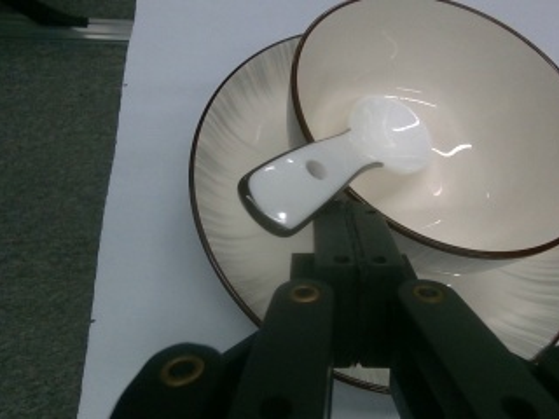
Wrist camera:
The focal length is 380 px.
**Question:** need distance the spot at x=409, y=21 to the spot at x=442, y=393
In inches, please. Answer in JSON.
**Answer:** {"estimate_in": 6.0}

**Question:** what depth is the spot at x=283, y=44 at
In inches, please. Answer in JSON.
**Answer:** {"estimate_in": 7.5}

**Question:** I want the depth gap: how far behind the spot at x=194, y=77 is the spot at x=7, y=330 in inches? Answer in JSON.
**Answer:** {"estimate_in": 22.1}

